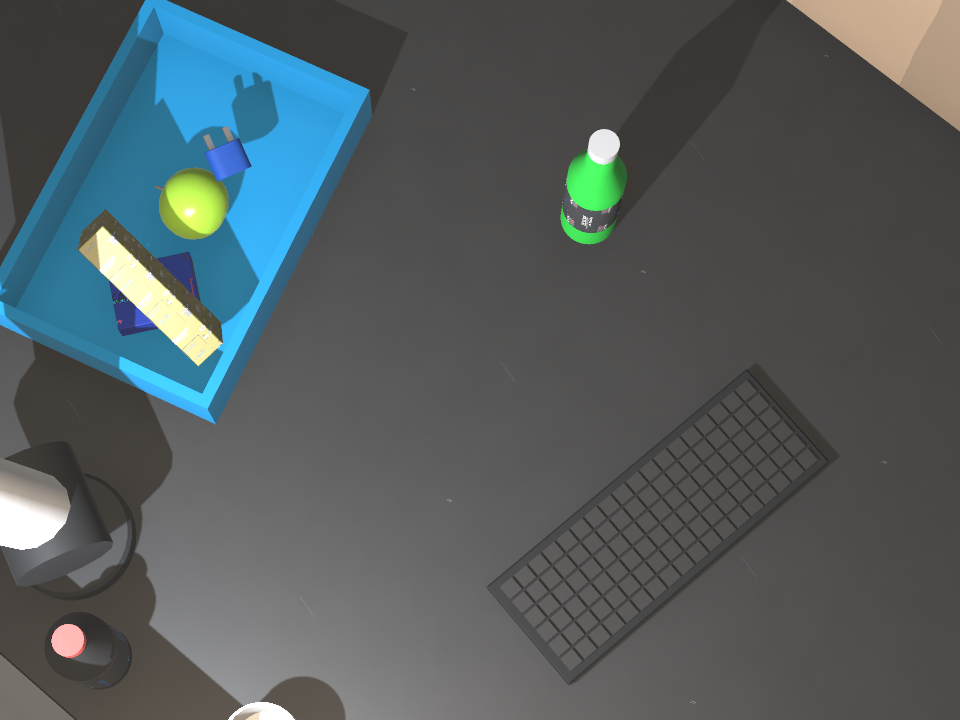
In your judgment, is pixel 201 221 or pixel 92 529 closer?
pixel 92 529

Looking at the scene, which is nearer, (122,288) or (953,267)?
(122,288)

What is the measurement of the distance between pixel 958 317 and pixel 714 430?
296 millimetres

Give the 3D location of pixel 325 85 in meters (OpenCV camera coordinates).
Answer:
(-0.164, -0.291, 2.089)

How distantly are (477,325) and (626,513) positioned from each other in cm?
25.6

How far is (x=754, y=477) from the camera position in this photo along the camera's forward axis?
204.3 cm

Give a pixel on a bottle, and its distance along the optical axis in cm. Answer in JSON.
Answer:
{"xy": [87, 651], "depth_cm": 185.9}

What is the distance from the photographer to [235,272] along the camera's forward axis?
82.76 inches

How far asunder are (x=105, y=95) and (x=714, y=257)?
66.9 cm

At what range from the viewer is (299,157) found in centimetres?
213.4

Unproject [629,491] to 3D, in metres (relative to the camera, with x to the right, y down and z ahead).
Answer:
(0.155, 0.136, 2.037)

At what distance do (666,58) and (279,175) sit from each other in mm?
445

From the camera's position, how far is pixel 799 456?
2048mm

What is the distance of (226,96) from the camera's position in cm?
215.0

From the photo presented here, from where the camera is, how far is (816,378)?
2.09 meters

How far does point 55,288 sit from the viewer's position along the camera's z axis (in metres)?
2.10

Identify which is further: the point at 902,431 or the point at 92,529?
the point at 902,431

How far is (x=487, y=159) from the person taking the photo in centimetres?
214.0
